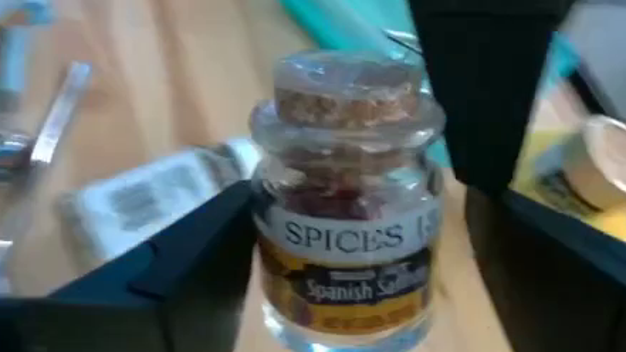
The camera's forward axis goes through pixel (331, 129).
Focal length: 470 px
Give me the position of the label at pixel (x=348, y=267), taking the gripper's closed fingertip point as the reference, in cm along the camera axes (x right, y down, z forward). (-0.7, 0.7, -2.5)
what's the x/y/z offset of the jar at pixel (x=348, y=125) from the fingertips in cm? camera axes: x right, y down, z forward (-0.7, -1.8, -2.4)
